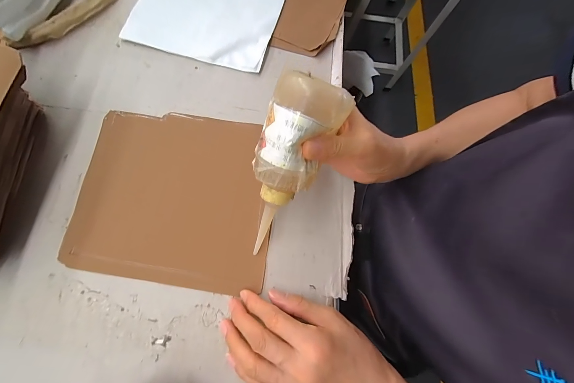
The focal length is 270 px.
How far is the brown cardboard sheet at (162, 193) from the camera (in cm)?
31.4
